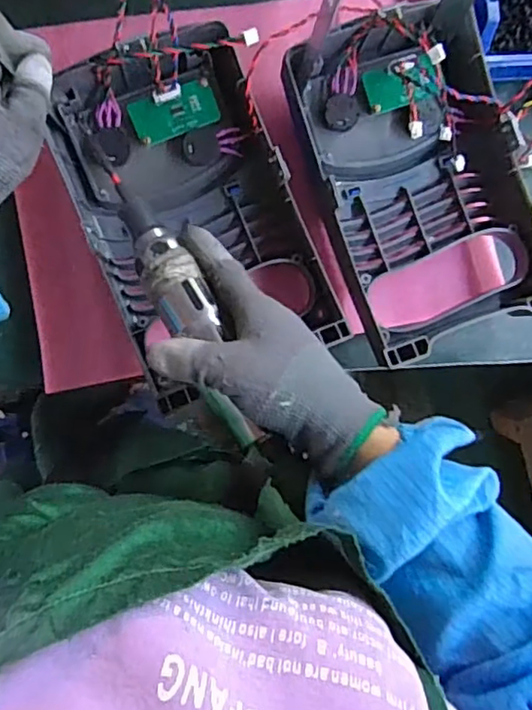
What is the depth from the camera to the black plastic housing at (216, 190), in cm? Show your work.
Opposite edges: (204, 23), (331, 342)
Real span parallel to the image plane ≈ 26.2 cm
Span in pixels = √((331 - 204)² + (342 - 23)²) = 343 px
Focal length ≈ 600 px
Distance from the camera = focal length × real span / span in pixels = 600 × 26.2 / 343 = 45.8 cm
